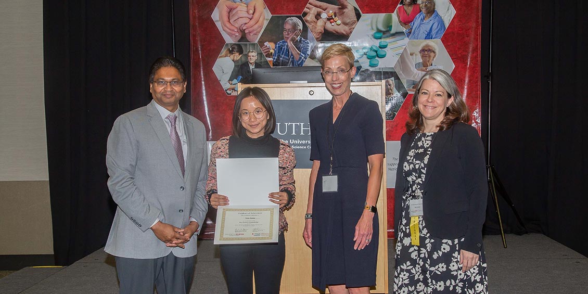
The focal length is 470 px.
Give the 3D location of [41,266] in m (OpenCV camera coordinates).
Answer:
(-2.62, 1.24, 4.84)

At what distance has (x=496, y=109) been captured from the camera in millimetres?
5285

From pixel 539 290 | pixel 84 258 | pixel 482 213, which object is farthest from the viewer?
pixel 84 258

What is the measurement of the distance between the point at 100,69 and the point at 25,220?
5.74ft

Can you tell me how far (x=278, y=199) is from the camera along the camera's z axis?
2.24 meters

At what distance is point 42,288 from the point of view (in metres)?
3.83

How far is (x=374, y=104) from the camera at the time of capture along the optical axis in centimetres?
229

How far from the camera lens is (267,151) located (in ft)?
7.53

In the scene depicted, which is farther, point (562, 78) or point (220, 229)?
point (562, 78)

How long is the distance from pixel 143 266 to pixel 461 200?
4.77 ft

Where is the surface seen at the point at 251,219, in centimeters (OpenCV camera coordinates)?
(-20, 34, 220)

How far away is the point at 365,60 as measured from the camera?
514 centimetres

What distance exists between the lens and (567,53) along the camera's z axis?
4770 millimetres

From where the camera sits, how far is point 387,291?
279 centimetres

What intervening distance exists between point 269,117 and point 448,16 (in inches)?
137

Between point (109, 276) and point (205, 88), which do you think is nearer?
point (109, 276)

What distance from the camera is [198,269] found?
165 inches

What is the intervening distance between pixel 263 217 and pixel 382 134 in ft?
2.28

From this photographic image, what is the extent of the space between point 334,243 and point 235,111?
0.81 meters

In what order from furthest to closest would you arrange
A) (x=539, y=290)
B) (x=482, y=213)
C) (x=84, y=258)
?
(x=84, y=258)
(x=539, y=290)
(x=482, y=213)

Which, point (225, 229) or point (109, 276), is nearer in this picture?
point (225, 229)

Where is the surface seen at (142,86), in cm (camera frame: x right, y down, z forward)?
(-166, -66, 508)

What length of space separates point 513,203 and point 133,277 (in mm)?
4593
